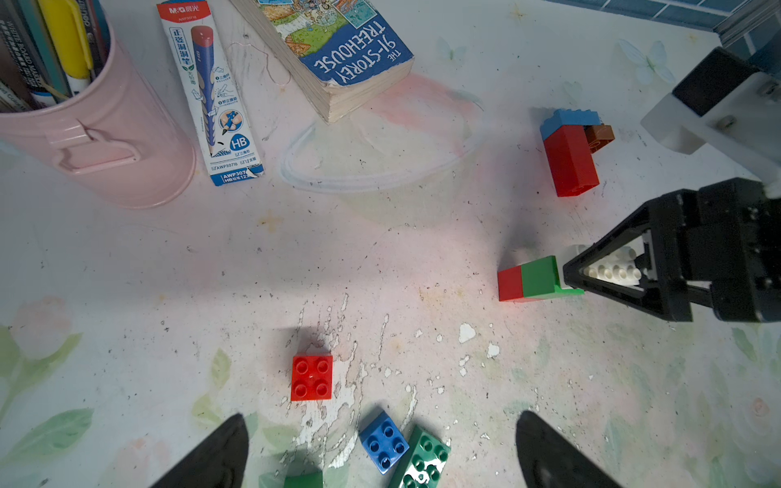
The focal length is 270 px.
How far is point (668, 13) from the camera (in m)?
0.52
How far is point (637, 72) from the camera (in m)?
0.45
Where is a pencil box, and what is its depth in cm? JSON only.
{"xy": [229, 148], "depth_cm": 26.4}
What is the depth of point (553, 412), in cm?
29.8
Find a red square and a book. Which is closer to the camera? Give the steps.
Red square: pixel (313, 368), depth ≈ 22.1 cm
Book: pixel (345, 56), depth ≈ 29.4 cm
Depths: 22.1 < 29.4
Closer: red square
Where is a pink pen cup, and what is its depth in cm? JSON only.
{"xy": [110, 136], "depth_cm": 17.7}
